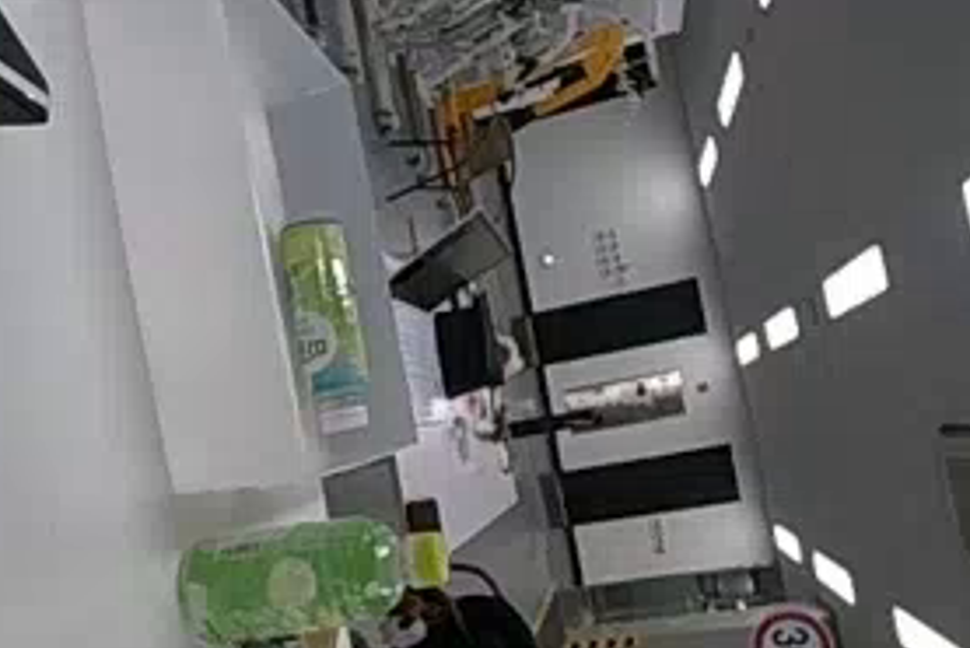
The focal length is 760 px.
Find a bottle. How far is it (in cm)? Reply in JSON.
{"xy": [278, 583], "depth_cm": 42.9}
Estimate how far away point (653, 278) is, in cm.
792.5
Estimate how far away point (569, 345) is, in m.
8.093
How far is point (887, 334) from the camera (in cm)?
465.9
